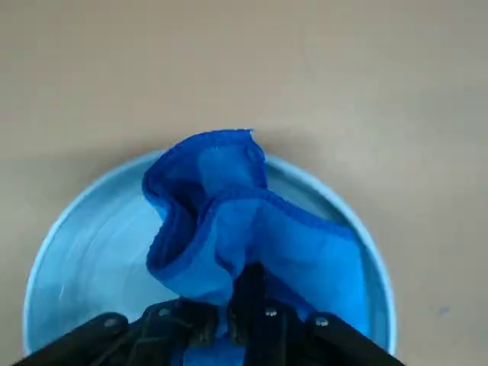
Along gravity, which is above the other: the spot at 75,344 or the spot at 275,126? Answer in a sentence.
The spot at 75,344 is higher.
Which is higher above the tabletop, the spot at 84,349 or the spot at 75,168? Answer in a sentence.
The spot at 84,349 is higher.
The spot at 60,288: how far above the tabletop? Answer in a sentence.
It's 16 millimetres up.
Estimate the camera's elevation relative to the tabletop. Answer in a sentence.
It's 173 millimetres up.
